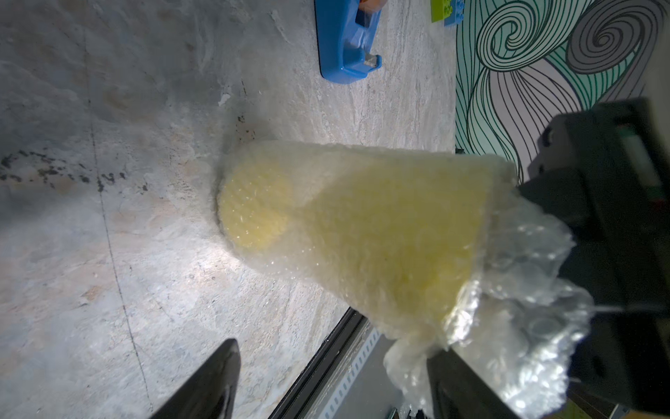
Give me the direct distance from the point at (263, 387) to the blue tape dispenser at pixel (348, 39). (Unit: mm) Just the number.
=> 343
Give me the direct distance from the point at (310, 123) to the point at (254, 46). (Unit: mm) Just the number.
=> 76
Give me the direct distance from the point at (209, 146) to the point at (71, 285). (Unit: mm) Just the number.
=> 110
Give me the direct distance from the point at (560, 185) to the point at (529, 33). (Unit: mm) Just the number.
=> 588
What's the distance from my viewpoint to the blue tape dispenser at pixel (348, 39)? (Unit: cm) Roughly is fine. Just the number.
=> 22
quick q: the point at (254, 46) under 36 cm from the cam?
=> yes
